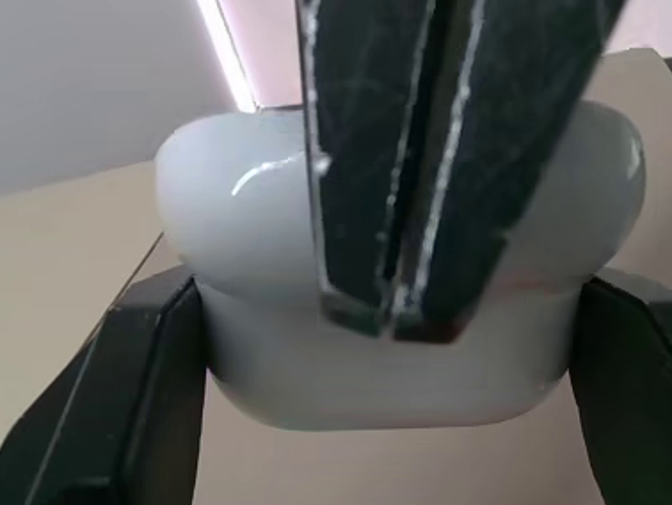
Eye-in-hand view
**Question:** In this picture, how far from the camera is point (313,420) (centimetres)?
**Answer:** Roughly 9.3 cm from the viewpoint.

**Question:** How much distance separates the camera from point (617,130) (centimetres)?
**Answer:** Its depth is about 7.5 cm.

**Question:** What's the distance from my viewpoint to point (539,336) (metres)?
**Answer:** I'd estimate 0.088 m.

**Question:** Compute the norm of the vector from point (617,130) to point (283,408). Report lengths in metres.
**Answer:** Roughly 0.053 m.

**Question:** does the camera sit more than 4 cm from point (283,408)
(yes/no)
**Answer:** Yes

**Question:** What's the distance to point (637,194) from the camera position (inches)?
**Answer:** 3.0 in, roughly.

